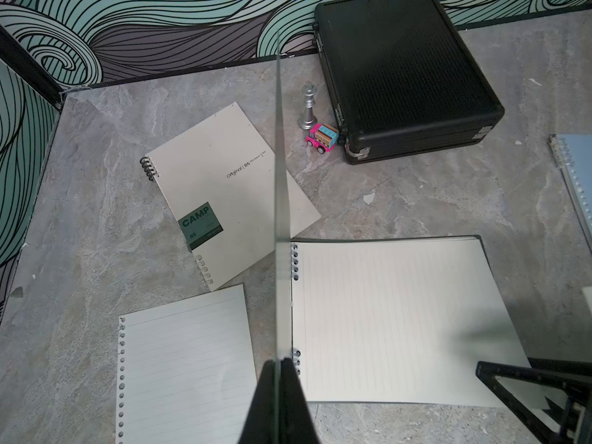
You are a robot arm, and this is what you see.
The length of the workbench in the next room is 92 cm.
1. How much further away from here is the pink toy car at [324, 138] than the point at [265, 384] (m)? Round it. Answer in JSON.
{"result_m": 0.31}
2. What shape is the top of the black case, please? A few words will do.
Roughly rectangular
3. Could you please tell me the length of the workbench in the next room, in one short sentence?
The workbench in the next room is 92 cm long.
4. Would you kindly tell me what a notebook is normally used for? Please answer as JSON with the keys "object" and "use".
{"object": "notebook", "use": "writing or drawing"}
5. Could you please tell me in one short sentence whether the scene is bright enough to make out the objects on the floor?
Yes, the lighting is somewhat dim, but the objects can still be made out.
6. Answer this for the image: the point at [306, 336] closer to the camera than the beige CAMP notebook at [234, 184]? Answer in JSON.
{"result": true}
